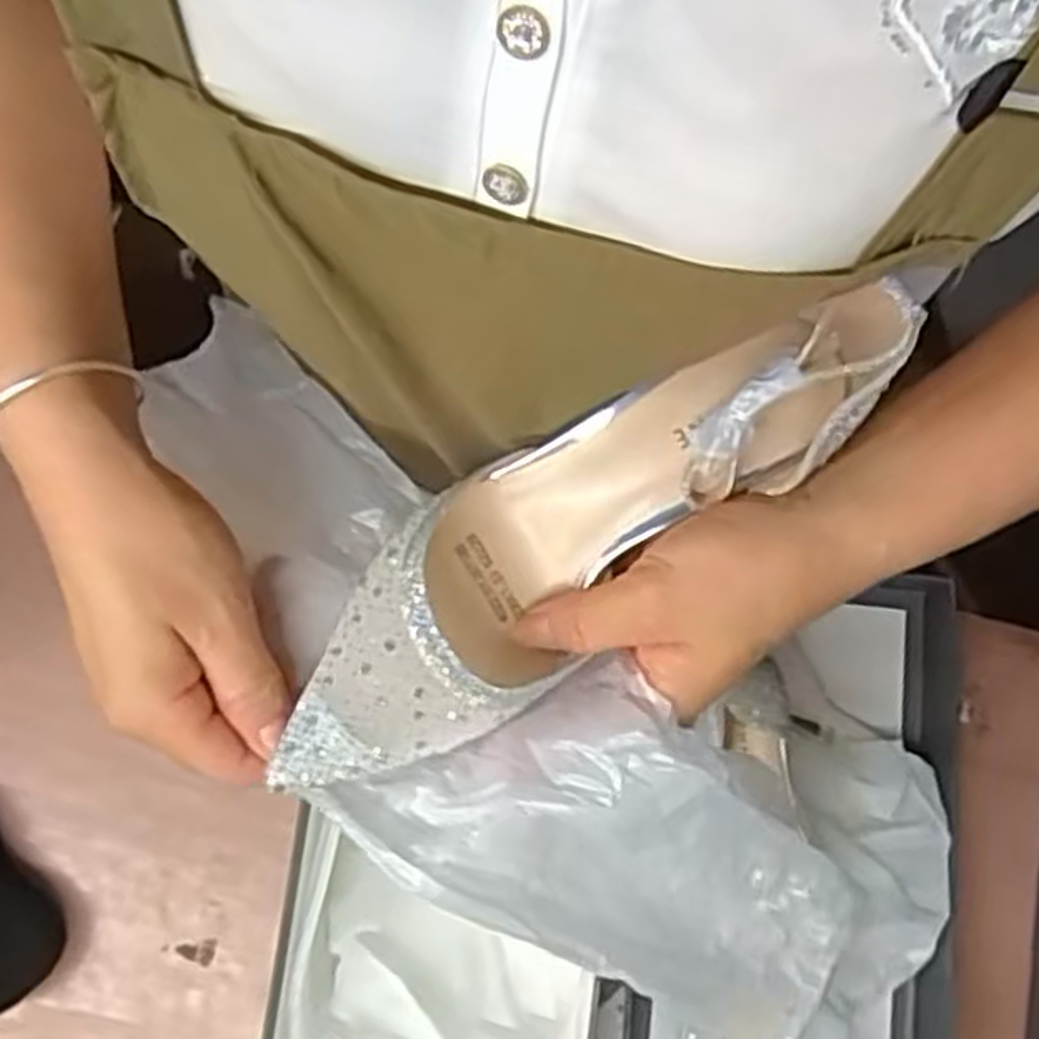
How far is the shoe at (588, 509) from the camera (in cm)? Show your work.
Opposite edges: (270, 787), (886, 279)
Real size across the view ≈ 26.2 cm
Size in the image = √((886 − 270)² + (787 − 279)²) = 798 px
Focal length ≈ 1070 px
Distance = focal length × real size ÷ size in the image = 1070 × 26.2 ÷ 798 = 35.1 cm
